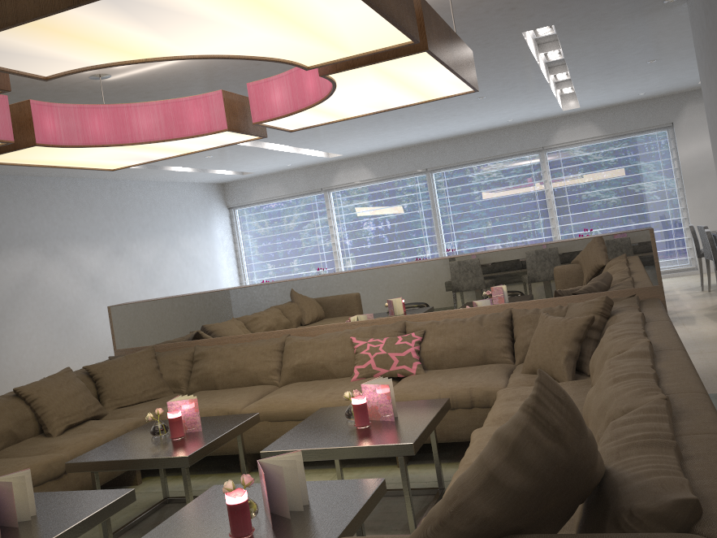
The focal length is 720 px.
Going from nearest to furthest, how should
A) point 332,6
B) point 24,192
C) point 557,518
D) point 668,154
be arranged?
point 557,518, point 332,6, point 24,192, point 668,154

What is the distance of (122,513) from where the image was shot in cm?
382

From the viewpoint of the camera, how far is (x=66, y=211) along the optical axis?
862 cm

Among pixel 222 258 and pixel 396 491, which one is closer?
pixel 396 491

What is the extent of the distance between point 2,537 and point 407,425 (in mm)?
1520

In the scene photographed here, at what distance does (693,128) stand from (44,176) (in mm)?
8417

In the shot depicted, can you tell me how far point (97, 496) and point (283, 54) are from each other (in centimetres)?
178

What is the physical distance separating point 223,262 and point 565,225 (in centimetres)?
547

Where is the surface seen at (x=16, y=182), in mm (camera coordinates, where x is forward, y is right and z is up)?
(7945, -3798, 962)

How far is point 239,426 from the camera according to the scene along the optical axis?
3.54m

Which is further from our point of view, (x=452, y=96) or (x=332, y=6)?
(x=452, y=96)

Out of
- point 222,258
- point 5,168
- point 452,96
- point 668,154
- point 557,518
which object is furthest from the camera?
point 222,258

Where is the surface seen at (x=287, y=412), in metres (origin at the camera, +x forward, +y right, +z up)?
(3.94, -0.38, -0.77)

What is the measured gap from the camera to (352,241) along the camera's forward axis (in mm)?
11694

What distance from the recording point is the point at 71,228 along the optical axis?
8663 mm

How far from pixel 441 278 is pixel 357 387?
900 millimetres

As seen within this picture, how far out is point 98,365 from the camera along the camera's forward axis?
183 inches

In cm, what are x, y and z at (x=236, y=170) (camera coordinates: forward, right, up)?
(1060, -181, 147)

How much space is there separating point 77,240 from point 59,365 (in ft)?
4.96

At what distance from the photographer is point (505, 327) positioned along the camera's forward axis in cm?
410

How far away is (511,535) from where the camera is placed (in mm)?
1366

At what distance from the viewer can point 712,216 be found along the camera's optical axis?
975cm

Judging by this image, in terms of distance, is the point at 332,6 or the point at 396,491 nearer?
the point at 332,6
